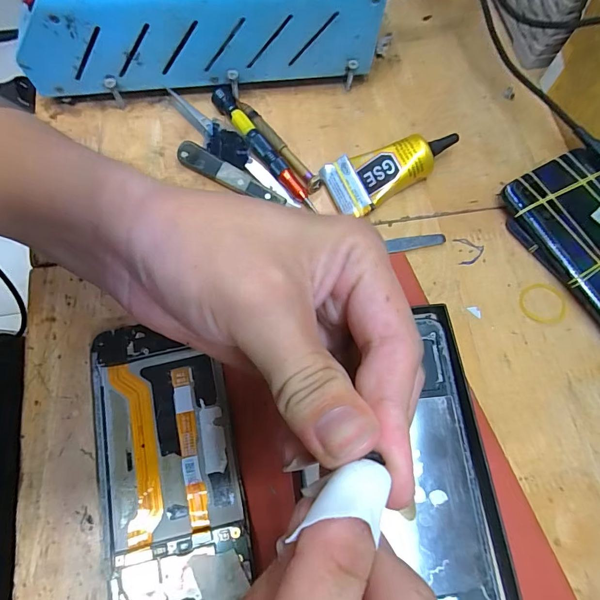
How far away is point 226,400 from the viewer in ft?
0.725

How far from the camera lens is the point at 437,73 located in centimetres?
30.8

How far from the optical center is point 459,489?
0.206 meters

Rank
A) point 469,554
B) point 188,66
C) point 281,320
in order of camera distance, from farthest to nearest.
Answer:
point 188,66 > point 469,554 > point 281,320

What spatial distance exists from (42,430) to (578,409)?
1.050ft

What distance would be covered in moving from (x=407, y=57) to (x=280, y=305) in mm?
298

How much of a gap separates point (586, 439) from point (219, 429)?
217 millimetres

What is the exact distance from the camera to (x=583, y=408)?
0.237m

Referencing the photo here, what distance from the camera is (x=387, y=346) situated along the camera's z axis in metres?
0.120

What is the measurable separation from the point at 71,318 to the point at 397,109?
277 millimetres

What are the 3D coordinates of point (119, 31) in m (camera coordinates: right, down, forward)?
(-0.114, -0.170, 0.245)

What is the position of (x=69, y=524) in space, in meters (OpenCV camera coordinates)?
(-0.125, 0.122, 0.210)

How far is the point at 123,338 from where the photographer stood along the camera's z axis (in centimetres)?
22.9

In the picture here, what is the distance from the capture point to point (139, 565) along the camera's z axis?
0.638 ft

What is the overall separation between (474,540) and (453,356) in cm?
9.5

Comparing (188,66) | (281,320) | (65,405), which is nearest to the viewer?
(281,320)

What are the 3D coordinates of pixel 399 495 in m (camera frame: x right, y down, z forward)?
(0.026, 0.051, 0.101)

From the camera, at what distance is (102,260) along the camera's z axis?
0.516 ft

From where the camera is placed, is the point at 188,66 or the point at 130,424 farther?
the point at 188,66

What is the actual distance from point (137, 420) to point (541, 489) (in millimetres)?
234

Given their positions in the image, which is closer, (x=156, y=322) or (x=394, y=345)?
(x=394, y=345)

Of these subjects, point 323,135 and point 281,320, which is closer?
point 281,320

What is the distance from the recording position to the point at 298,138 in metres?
0.292
